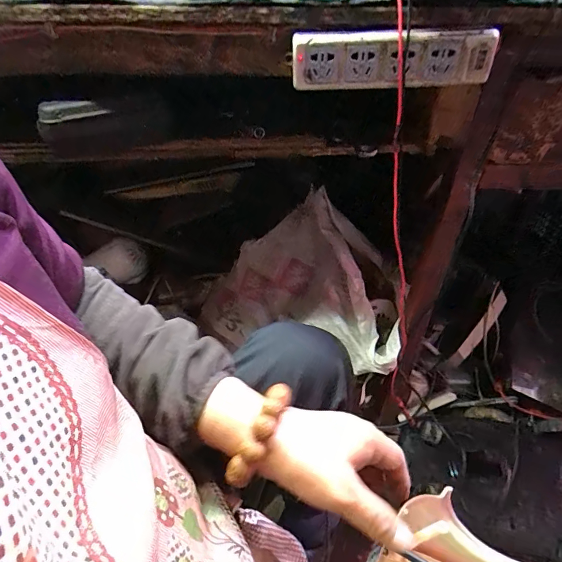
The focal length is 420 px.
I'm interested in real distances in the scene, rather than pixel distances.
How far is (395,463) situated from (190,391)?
7.32 inches

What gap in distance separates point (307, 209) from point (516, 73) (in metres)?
0.481

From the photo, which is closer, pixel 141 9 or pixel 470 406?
pixel 141 9

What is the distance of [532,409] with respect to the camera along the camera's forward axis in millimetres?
835

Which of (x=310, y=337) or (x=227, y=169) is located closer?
(x=310, y=337)

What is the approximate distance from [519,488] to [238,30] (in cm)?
88.7

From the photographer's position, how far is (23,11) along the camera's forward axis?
0.421 m

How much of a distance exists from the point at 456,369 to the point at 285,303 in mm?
439

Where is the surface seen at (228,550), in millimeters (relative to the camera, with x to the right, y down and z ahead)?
(-37, 191, 298)

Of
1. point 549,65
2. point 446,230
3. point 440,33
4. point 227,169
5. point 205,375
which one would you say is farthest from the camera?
point 227,169

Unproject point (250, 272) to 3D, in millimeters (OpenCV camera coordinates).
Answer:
(-63, -17, 874)

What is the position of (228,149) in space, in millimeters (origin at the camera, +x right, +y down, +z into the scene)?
(-72, -181, 577)

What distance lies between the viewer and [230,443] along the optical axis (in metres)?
0.324

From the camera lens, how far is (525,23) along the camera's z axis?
1.346 ft

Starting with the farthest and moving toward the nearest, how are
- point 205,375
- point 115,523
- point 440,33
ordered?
point 440,33, point 205,375, point 115,523

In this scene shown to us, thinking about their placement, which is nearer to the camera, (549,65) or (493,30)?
(493,30)

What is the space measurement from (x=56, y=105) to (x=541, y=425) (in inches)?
37.64

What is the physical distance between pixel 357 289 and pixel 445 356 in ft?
0.893

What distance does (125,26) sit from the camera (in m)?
0.437

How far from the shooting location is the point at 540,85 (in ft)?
1.582

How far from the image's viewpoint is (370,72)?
1.440 ft

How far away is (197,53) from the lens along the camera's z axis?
0.461 metres

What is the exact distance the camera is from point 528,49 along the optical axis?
0.442 meters
